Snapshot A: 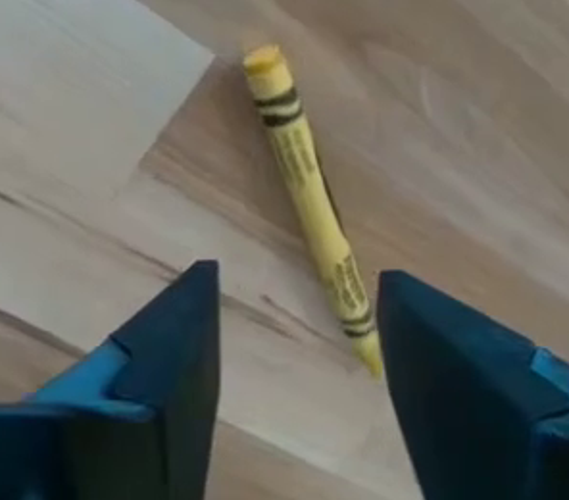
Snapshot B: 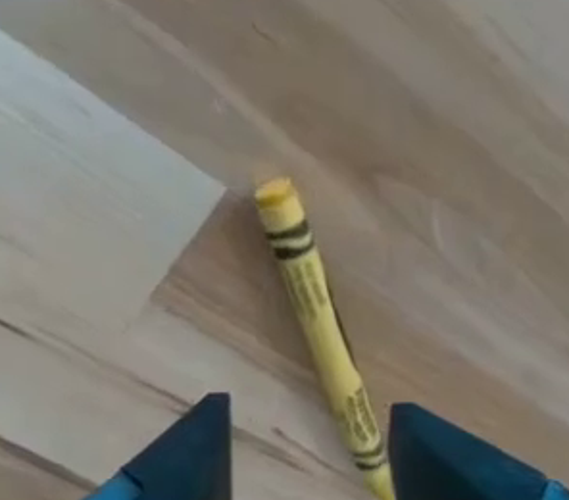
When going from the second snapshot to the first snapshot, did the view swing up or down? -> down
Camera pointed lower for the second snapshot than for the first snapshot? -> no
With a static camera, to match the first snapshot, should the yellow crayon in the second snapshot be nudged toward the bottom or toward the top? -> toward the top
